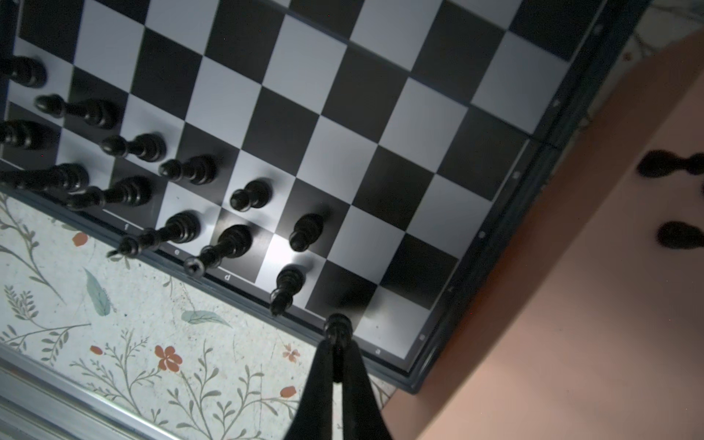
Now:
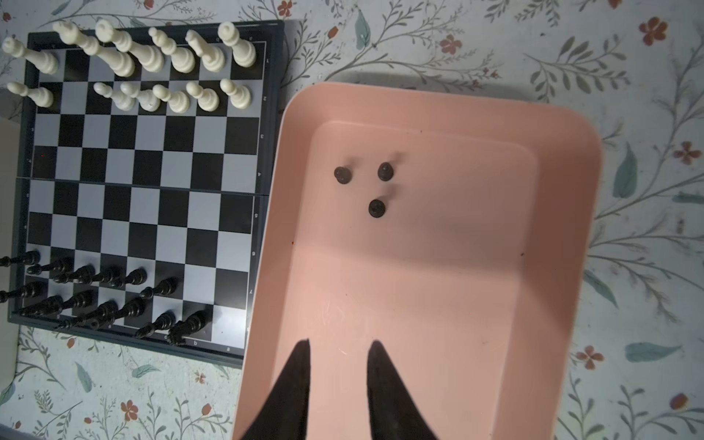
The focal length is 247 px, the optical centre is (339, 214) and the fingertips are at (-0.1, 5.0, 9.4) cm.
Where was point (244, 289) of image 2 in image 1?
[440, 281]
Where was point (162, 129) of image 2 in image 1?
out of view
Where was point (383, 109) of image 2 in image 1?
out of view
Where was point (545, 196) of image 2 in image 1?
out of view
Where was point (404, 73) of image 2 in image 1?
out of view
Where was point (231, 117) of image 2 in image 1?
out of view
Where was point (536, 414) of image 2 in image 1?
out of view
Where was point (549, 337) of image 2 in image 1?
out of view
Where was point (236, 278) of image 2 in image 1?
[435, 261]
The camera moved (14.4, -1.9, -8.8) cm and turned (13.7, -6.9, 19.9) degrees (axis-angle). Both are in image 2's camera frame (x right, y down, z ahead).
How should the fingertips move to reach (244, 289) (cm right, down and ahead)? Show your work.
In image 1: (440, 281)
Lens distortion: small
Without the rotation = (440, 281) rotated by (-13.7, 6.9, -19.9) degrees = (518, 304)
Disparity in x = 518 - 244 = 274 px
Pixels from centre = 518 - 339 = 179 px
Depth = (focal length * move right - pixels from centre * move ahead) / disparity = (247 * 14.4 - 179 * (-8.8)) / 274 = (3556.8 - (-1575.2)) / 274 = 5132 / 274 = 18.7 cm
Right of the camera ≈ -7.3 cm
Down from the camera ≈ 5.4 cm
From the fingertips = (right, down, depth) - fingertips = (-7.3, 5.4, 18.7) - (-0.1, 5.0, 9.4) = (-7.2, 0.4, 9.3) cm
Is that point where the fingertips would close? no
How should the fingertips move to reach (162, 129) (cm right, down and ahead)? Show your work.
In image 1: out of view, so can't triangulate
Estimated depth ≈ 20.1 cm
Right of the camera ≈ -14.4 cm
Down from the camera ≈ -6.4 cm
From the fingertips = (right, down, depth) - fingertips = (-14.4, -6.4, 20.1) - (-0.1, 5.0, 9.4) = (-14.3, -11.4, 10.7) cm
Is that point where the fingertips would close? no
